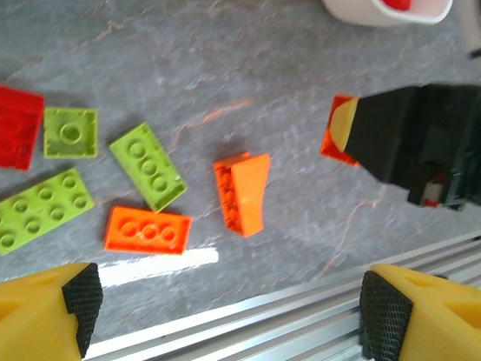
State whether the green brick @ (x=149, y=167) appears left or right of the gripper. left
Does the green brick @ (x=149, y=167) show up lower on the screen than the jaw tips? no
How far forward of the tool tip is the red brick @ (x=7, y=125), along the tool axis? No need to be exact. 0.12 m
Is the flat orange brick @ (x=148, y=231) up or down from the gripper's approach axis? down
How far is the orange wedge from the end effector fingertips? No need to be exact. 0.19 m
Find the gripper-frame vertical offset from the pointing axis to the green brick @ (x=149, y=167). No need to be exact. down: 0.05 m
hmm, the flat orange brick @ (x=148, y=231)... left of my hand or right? left
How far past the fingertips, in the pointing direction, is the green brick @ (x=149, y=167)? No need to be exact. 0.16 m
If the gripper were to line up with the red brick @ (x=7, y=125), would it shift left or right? left
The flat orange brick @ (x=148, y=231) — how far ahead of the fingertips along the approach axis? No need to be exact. 0.14 m
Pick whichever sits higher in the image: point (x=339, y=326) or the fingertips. the fingertips
